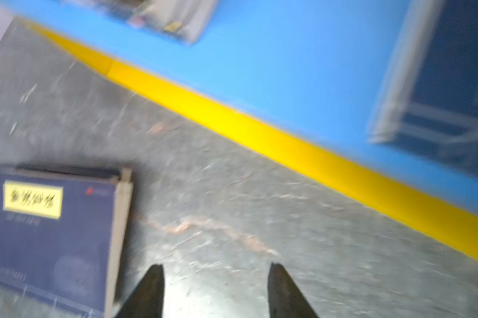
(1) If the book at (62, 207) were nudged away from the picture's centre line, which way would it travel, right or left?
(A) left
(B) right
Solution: A
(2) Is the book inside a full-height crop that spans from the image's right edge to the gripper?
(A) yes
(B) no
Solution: B
